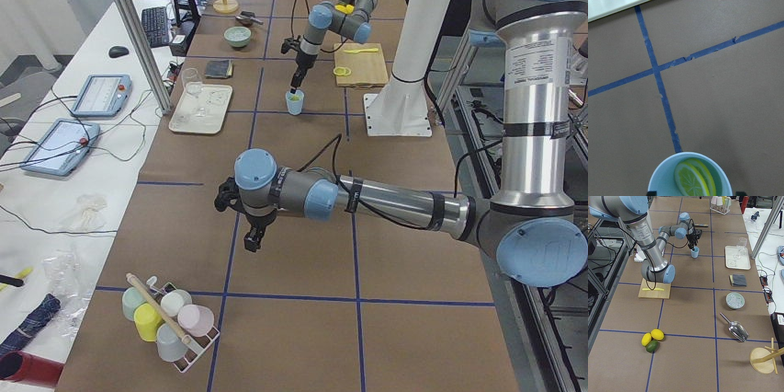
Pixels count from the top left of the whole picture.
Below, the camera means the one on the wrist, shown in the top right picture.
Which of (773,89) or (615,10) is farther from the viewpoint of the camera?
(615,10)

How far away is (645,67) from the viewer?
0.989 feet

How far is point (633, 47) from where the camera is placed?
12.34 inches

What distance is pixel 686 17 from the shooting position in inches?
12.31

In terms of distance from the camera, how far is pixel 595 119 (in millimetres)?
293

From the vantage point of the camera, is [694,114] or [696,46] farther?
[696,46]

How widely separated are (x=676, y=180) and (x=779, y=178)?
0.13 metres

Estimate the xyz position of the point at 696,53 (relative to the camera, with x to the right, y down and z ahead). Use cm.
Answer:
(1.6, -6.9, 29.5)

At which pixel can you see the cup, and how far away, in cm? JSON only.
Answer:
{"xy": [657, 176], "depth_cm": 19.7}

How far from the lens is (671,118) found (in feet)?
0.91

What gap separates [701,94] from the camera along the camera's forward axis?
0.28 meters

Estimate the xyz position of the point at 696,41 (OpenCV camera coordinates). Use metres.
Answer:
(0.017, -0.090, 0.300)

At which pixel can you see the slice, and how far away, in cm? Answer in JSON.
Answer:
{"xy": [693, 179], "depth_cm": 22.8}

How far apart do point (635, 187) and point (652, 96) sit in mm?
130

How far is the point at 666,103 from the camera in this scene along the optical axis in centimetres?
28.2

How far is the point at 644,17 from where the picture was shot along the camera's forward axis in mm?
325

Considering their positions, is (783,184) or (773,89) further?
(773,89)

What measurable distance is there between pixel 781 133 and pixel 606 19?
1.113 ft

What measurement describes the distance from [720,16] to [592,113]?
0.842 feet
